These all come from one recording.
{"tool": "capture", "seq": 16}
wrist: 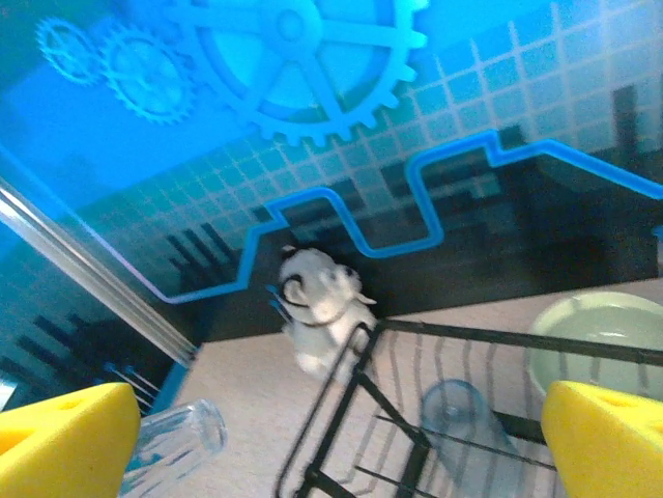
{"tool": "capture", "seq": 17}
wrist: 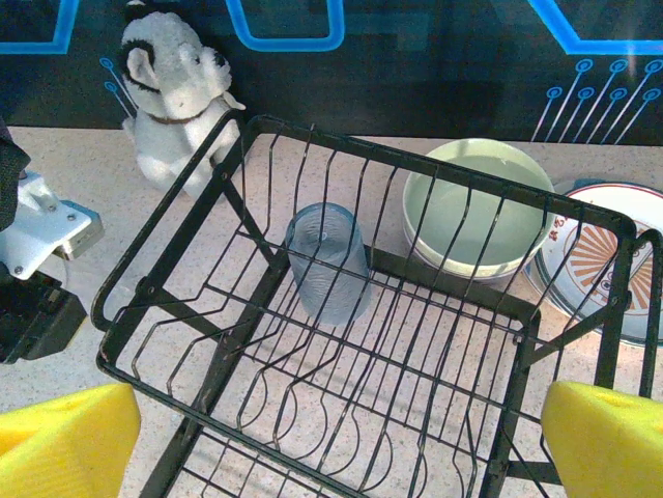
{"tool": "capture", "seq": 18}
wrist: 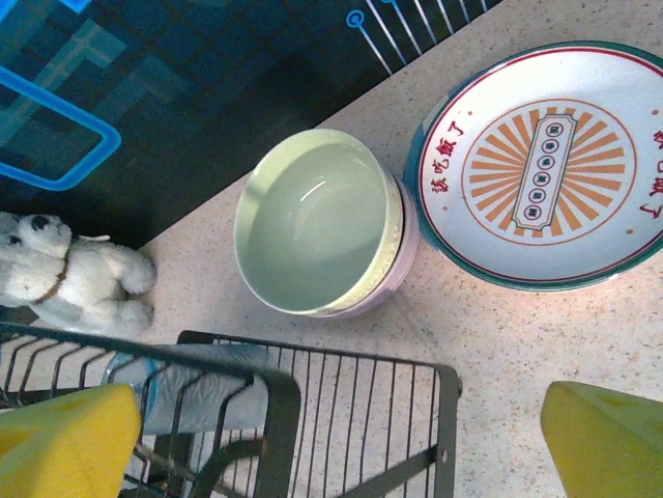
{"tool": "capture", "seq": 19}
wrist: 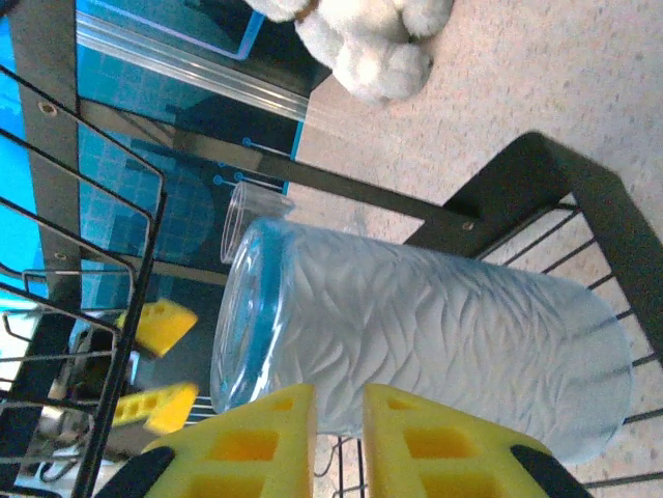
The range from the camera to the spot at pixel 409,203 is 230 millimeters.
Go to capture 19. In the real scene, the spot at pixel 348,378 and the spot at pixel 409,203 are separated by 134 millimeters, point to point.
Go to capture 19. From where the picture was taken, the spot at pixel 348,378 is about 119 millimeters away.
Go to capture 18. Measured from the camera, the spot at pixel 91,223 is 544 millimeters away.
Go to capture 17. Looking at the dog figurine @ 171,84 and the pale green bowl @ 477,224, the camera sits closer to the dog figurine.
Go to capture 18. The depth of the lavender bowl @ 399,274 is 330 millimeters.
